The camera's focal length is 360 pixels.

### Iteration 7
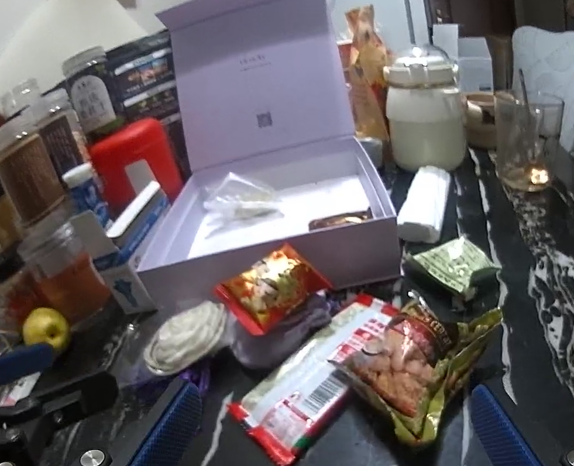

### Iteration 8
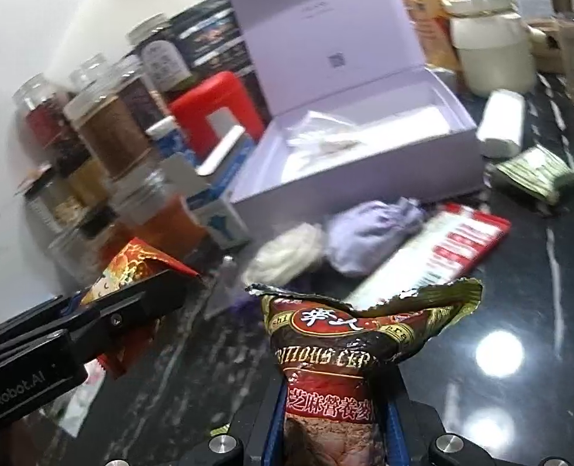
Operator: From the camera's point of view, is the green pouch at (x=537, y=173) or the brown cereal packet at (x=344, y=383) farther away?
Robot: Given the brown cereal packet at (x=344, y=383) and the green pouch at (x=537, y=173), the farther one from the lens is the green pouch.
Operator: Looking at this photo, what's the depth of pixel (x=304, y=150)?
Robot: In camera coordinates, pixel (x=304, y=150) has a depth of 486 millimeters.
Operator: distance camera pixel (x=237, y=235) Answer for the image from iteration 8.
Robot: Pixel (x=237, y=235) lies at roughly 371 millimeters from the camera.
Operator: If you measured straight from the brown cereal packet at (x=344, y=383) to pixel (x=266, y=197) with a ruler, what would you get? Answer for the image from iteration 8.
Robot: The vector from the brown cereal packet at (x=344, y=383) to pixel (x=266, y=197) has a length of 242 millimeters.
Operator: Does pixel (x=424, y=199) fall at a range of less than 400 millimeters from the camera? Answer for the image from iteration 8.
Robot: yes
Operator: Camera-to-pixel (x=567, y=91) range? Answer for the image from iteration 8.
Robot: Looking through the camera, pixel (x=567, y=91) is about 336 millimeters away.
